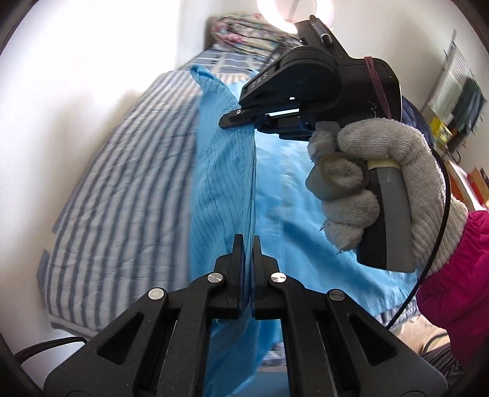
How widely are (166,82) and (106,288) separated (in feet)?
1.897

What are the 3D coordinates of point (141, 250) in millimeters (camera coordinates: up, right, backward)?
(-68, -123, -190)

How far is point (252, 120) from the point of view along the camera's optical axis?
146 mm

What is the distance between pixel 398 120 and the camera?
8.0 centimetres

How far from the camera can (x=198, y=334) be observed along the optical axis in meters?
0.046

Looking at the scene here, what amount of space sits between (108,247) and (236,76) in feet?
2.139

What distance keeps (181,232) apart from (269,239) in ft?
0.344

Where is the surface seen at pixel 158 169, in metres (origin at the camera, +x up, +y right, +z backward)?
(0.037, -0.135, -0.266)

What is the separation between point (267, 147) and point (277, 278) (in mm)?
246

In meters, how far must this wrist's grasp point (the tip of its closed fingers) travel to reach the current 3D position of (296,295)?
0.068

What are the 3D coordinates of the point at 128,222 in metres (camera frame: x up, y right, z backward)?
(-0.038, -0.152, -0.206)

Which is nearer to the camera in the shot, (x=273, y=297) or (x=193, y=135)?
(x=273, y=297)

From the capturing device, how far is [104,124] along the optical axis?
0.343 m

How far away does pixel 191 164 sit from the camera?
0.928 feet

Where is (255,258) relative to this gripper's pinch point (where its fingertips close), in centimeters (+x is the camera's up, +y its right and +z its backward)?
(0.0, 0.6, 3.5)

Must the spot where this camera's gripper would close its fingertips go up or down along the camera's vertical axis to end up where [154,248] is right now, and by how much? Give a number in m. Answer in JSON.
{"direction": "down", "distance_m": 0.031}

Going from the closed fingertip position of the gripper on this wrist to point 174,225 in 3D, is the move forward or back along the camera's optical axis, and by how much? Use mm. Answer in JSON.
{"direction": "forward", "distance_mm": 88}

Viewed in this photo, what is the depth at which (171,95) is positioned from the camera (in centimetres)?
42.4

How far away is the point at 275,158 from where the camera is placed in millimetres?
282

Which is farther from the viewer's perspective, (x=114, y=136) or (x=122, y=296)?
(x=114, y=136)

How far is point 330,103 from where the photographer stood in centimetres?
9.8

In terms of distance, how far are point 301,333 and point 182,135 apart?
34.3cm

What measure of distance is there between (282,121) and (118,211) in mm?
232

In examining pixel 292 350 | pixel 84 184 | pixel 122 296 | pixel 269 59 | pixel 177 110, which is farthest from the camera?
pixel 269 59

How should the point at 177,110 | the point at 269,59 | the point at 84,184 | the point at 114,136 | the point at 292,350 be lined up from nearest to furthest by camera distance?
the point at 292,350
the point at 84,184
the point at 114,136
the point at 177,110
the point at 269,59

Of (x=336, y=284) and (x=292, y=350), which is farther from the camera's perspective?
(x=336, y=284)

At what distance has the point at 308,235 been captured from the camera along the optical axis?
0.212 meters
